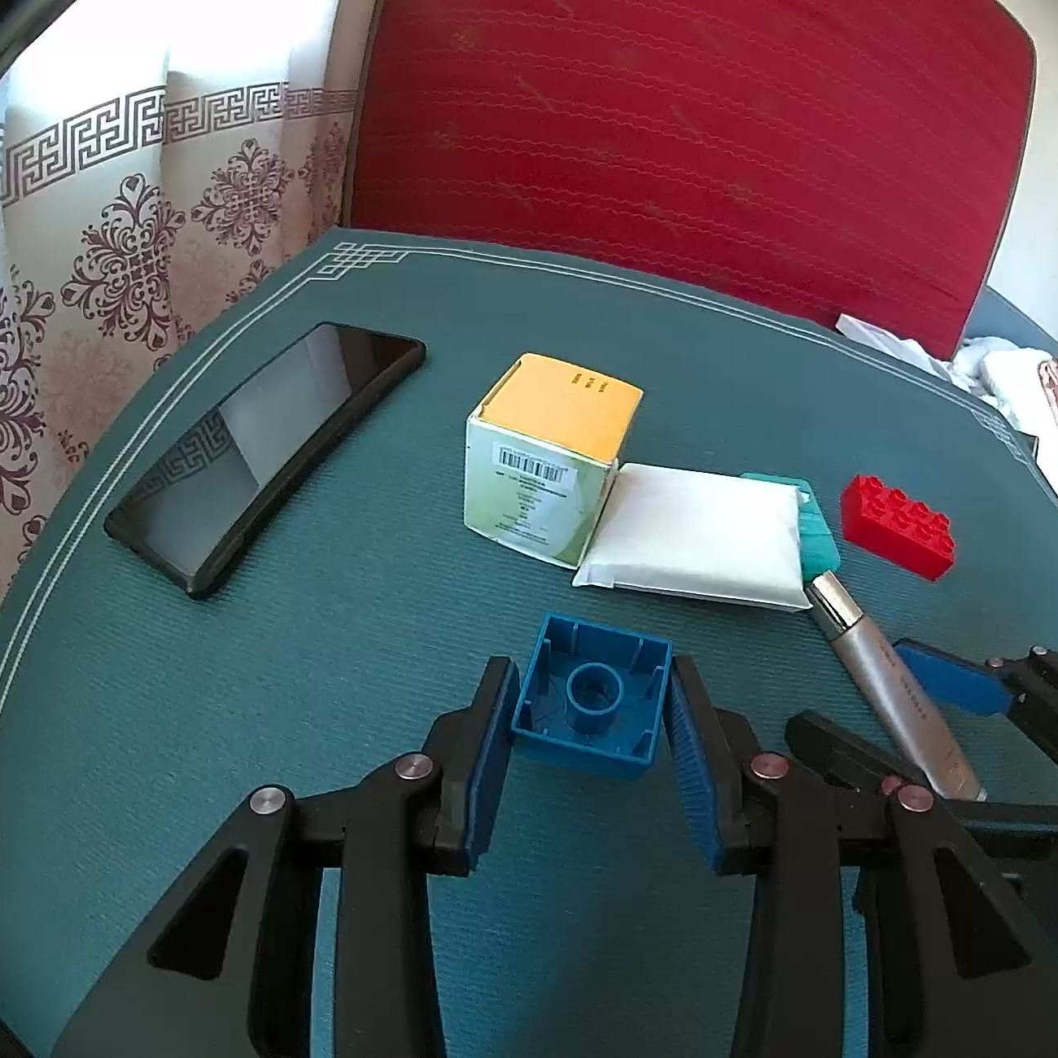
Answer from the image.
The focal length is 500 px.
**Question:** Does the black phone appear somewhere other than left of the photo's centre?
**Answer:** No.

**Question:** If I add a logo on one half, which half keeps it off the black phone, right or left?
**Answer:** Right.

